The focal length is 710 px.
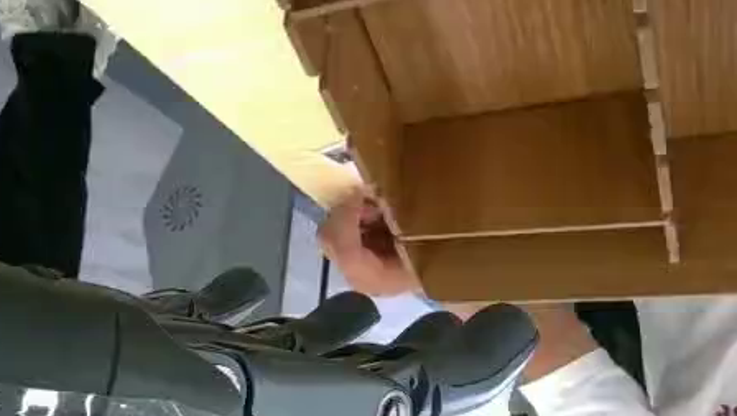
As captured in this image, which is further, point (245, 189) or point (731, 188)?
point (245, 189)

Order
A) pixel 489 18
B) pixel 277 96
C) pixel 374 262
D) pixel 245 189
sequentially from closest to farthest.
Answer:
pixel 489 18 → pixel 277 96 → pixel 374 262 → pixel 245 189

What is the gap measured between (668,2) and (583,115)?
0.05 meters

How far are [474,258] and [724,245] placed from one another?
0.09m

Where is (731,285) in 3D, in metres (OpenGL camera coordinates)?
(0.123, -0.026, -0.250)

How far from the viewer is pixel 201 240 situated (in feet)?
4.21

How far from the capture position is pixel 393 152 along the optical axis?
0.28 meters

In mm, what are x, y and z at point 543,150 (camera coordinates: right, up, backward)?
(65, 22, -268)

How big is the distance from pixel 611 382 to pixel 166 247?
0.81m

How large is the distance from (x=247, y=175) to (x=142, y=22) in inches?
40.47

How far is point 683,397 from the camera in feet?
2.74

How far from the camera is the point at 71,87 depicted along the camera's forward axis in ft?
4.74

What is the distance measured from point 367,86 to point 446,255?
0.08m

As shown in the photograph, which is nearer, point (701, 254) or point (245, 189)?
point (701, 254)

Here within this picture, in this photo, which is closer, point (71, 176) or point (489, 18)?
point (489, 18)

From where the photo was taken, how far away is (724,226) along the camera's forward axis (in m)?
0.26

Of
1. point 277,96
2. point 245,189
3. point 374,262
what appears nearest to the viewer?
point 277,96

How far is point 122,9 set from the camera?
0.35 metres

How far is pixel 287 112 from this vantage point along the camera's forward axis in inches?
17.08

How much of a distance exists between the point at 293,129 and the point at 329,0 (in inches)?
9.68

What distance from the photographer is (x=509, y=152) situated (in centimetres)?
27.3

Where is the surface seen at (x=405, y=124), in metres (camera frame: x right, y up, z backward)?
(0.015, 0.035, -0.296)

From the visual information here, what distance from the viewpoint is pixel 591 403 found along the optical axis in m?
0.82
